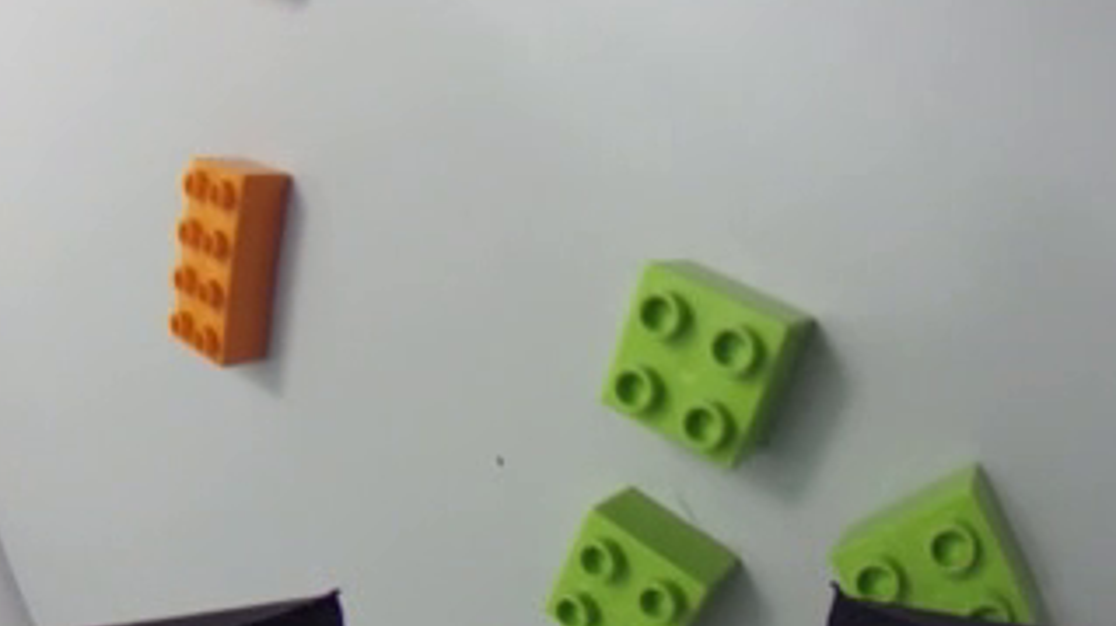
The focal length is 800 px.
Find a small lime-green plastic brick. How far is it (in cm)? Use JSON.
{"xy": [641, 571], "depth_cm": 16.7}
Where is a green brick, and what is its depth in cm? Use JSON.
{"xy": [932, 554], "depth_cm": 13.1}
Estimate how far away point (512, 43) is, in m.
0.180
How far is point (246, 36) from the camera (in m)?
0.232
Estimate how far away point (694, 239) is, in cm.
16.6
